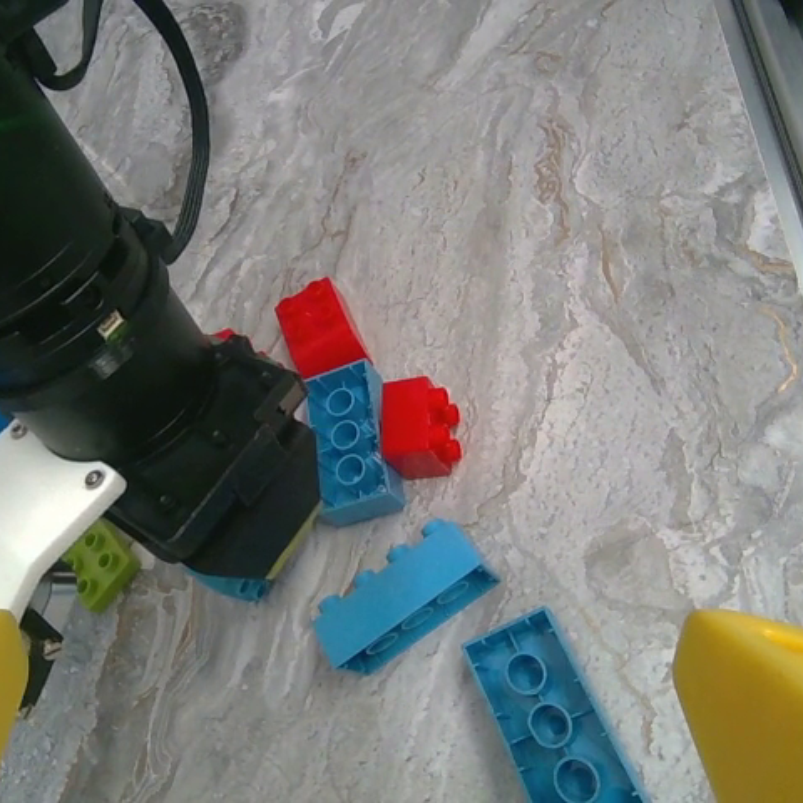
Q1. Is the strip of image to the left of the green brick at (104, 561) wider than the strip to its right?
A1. No

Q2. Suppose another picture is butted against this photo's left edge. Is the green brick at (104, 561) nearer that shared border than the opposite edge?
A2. Yes

